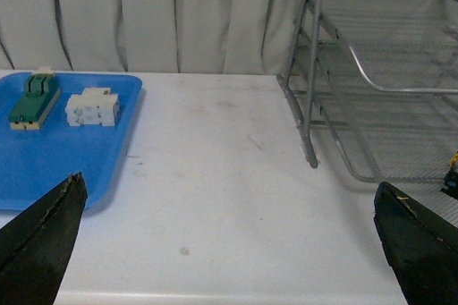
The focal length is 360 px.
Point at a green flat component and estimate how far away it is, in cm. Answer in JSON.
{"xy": [34, 103], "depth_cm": 58.9}
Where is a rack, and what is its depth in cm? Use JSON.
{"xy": [313, 63], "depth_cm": 52.1}
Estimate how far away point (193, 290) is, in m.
0.349
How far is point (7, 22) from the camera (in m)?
0.693
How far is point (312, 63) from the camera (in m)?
0.521
